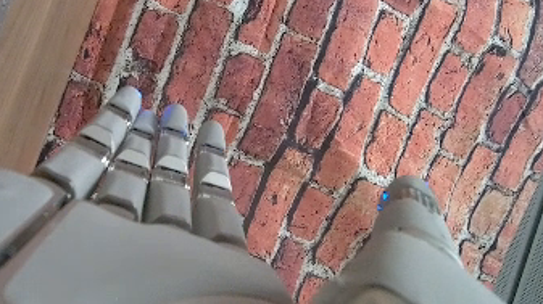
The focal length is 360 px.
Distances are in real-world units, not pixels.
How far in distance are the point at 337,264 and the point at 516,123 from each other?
395 mm

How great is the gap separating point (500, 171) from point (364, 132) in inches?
11.78

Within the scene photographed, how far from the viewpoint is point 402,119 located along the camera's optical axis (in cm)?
64.6

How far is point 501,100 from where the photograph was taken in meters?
0.710

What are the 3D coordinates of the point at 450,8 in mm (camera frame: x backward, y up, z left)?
(-642, 216, -279)

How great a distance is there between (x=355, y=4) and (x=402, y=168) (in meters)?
0.264

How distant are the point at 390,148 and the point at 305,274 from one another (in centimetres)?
24.9

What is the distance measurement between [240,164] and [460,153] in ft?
1.294

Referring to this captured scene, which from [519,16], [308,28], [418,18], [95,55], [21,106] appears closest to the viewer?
[21,106]

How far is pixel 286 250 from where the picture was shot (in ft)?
2.106

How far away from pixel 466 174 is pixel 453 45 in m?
0.216

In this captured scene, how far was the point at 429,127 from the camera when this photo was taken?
671 millimetres

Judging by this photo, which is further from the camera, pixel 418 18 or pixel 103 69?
pixel 418 18

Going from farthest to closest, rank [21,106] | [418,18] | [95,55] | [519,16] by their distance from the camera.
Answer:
[519,16], [418,18], [95,55], [21,106]

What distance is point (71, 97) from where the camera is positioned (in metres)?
0.490

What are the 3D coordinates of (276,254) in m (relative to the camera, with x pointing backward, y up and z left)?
(-0.636, -0.164, -0.002)

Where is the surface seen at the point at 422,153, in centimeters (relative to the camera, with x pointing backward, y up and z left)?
(-67.5, -0.1, -24.8)

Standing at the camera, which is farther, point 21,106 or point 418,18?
point 418,18

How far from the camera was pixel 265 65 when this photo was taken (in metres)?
0.552

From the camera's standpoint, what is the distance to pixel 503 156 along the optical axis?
0.745 metres

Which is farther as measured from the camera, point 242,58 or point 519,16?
point 519,16

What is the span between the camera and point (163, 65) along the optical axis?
515 millimetres

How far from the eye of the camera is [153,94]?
0.515 metres
